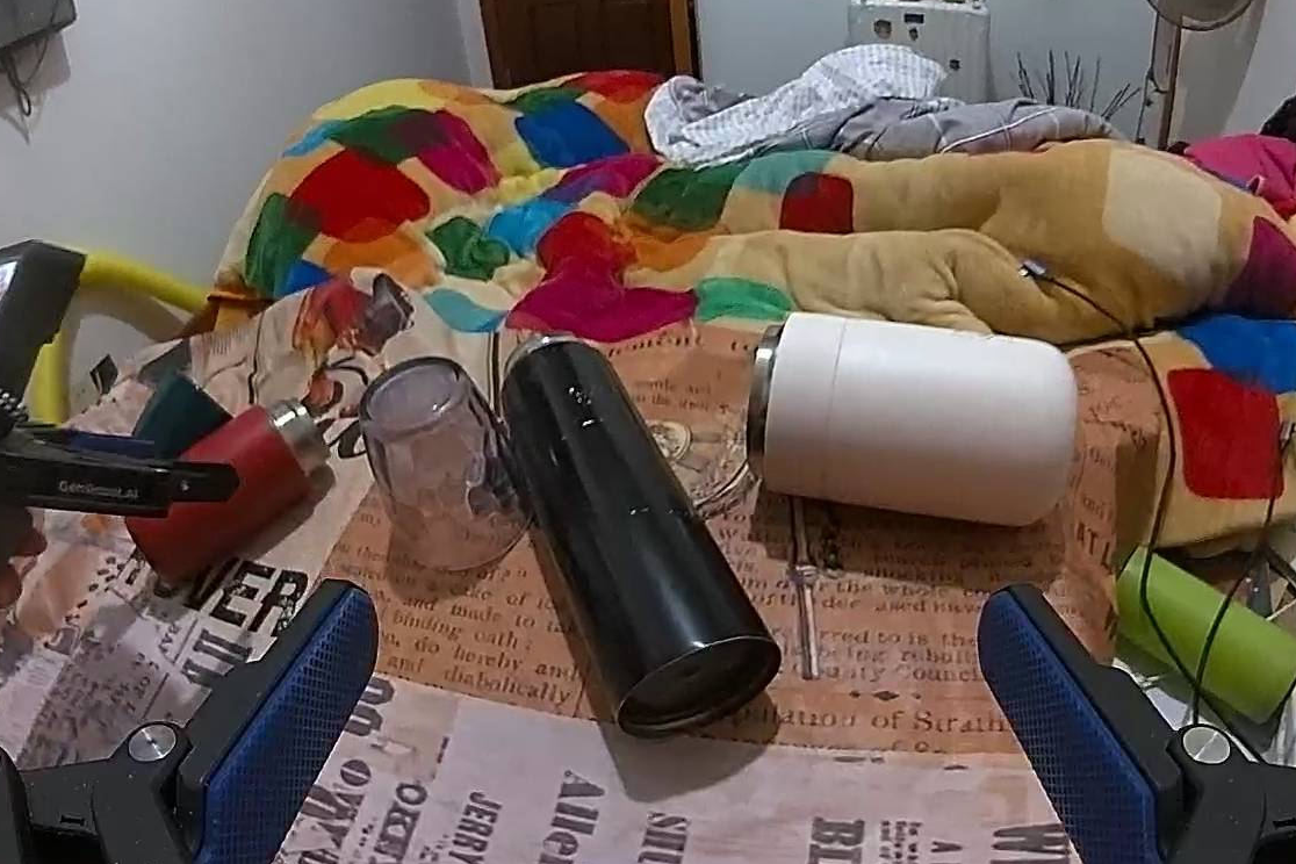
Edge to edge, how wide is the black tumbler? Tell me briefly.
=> 6.2 cm or so.
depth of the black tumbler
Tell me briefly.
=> Looks like 22.4 cm.
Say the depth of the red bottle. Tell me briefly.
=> About 35.2 cm.
